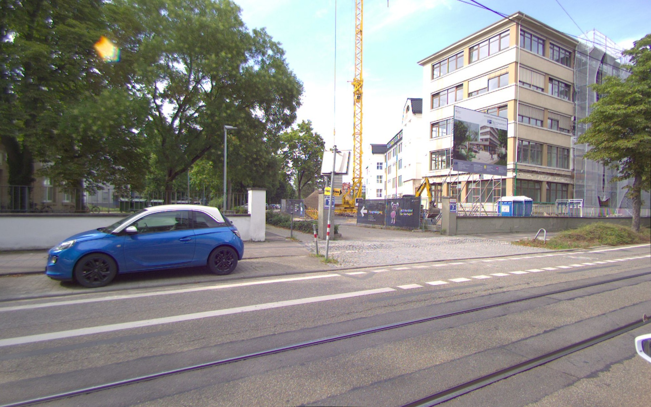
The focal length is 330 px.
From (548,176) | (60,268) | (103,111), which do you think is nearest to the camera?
(60,268)

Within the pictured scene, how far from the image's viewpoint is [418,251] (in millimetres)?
11499

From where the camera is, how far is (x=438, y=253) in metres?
11.3

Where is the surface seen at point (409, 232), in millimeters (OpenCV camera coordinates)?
(4183, 1294, 17166)

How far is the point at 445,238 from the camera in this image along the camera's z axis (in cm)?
1540

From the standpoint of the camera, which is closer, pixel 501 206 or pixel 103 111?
pixel 103 111

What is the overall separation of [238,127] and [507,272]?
13.6 metres

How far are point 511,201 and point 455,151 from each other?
7.11 meters

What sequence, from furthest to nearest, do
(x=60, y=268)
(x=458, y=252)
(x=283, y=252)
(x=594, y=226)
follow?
(x=594, y=226) > (x=458, y=252) > (x=283, y=252) > (x=60, y=268)

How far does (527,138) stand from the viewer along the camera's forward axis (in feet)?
122

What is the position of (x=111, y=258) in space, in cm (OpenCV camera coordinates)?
(-408, 94, 629)

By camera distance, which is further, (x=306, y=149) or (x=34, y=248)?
(x=306, y=149)

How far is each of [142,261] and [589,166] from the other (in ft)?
163

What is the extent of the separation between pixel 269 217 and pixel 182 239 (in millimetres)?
14601

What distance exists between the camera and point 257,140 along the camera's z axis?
18.3m

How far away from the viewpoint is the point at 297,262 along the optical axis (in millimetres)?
8717

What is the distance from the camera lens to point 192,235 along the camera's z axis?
23.0ft

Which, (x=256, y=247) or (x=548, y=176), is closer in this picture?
(x=256, y=247)

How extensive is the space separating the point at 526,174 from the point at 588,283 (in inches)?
1378

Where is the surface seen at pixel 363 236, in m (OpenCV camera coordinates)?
(1.62, 1.33, 15.04)

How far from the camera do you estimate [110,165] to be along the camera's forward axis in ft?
54.5

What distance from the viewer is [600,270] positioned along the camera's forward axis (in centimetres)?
808

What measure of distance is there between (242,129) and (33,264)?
11.1m
